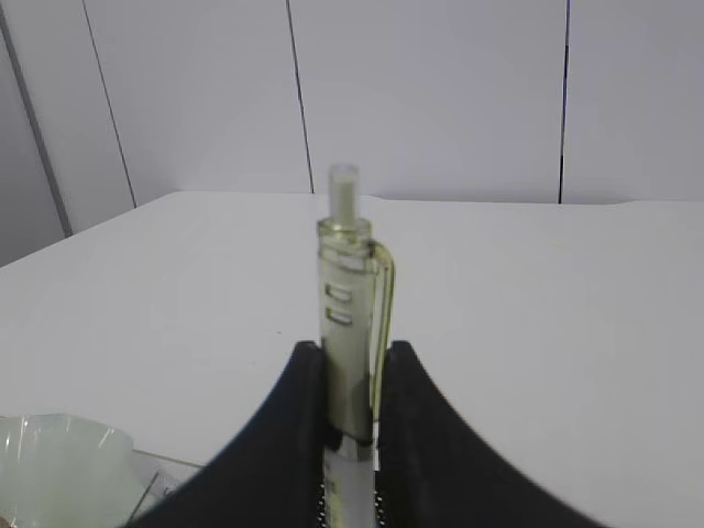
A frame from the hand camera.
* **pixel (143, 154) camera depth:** 1048 millimetres
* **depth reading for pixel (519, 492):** 66 millimetres
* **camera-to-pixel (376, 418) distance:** 113 millimetres
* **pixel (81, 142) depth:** 1095 millimetres
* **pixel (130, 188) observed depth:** 1099 millimetres
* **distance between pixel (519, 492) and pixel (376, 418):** 50 millimetres
